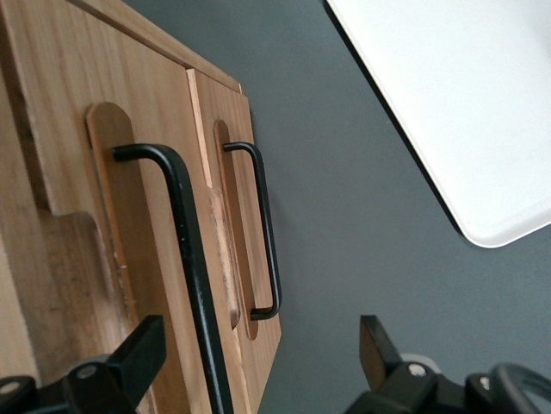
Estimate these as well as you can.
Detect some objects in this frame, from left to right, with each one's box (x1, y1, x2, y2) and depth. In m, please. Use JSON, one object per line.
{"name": "wooden drawer cabinet", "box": [0, 0, 281, 413], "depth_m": 0.134}
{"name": "white tray", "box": [328, 0, 551, 248], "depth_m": 0.364}

